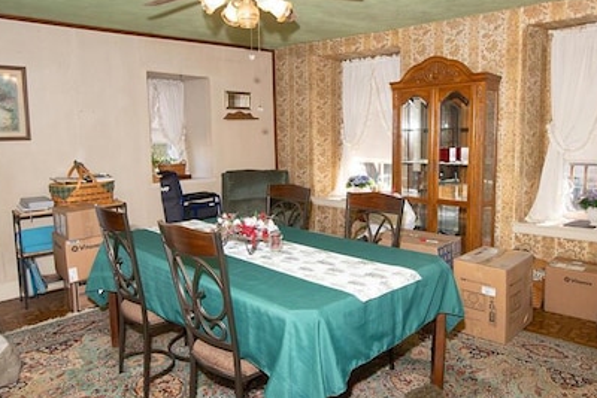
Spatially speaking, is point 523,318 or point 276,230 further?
point 523,318

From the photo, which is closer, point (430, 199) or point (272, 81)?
point (430, 199)

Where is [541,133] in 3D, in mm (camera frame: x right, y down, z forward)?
(2199, -595, 4170)

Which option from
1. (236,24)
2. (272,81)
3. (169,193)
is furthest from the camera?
(272,81)

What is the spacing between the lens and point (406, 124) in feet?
14.6

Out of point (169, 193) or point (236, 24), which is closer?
point (236, 24)

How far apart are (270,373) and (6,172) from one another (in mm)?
3523

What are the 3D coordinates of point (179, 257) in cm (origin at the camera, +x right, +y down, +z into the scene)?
(-54, 26, 221)

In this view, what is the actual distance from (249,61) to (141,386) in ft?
13.1

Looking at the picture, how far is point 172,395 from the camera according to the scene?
2.71 meters

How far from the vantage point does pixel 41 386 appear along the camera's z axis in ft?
9.36

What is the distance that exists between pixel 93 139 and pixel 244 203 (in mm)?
1654

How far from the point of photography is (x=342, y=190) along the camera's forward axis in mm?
5704

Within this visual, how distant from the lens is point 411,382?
8.99 ft

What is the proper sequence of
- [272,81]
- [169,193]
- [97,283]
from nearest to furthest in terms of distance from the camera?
[97,283]
[169,193]
[272,81]

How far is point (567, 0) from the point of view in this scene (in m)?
3.60

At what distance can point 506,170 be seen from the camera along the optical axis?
4.08m

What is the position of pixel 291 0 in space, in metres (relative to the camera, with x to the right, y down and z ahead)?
(-0.05, -1.55, 3.67)

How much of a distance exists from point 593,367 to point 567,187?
6.19ft

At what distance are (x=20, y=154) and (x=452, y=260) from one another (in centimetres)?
382

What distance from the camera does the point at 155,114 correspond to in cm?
606

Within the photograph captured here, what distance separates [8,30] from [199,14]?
162cm

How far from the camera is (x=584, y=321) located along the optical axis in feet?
11.5
